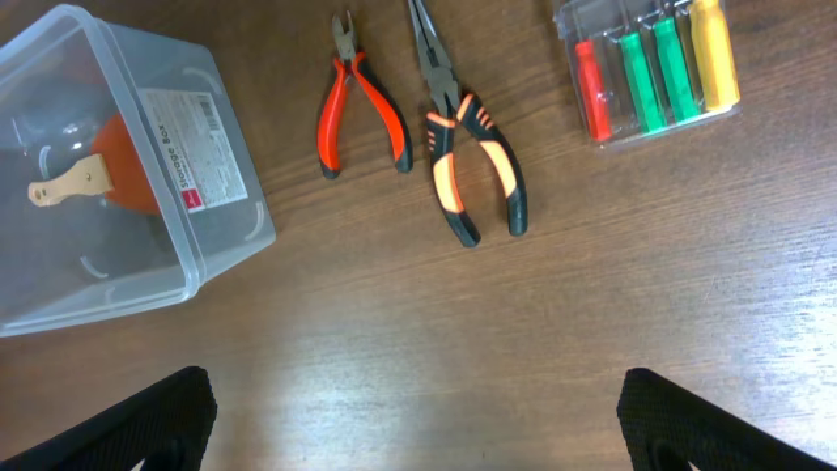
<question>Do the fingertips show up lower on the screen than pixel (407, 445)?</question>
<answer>No.</answer>
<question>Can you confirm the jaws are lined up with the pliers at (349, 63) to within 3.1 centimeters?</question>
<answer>No</answer>
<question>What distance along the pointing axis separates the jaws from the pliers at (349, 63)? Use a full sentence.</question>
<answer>Depth-wise, along the approach, the pliers at (349, 63) lies in front of the fingers by 23.2 centimeters.</answer>
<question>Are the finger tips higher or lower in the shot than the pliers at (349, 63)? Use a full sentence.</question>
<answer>In the shot, the finger tips appear lower than the pliers at (349, 63).</answer>
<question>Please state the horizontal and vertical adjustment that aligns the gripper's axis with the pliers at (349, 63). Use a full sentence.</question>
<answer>In the gripper's frame, pointing the fingers straight at the pliers at (349, 63) calls for a shift of 4.5 centimeters left and 5.8 centimeters up.</answer>
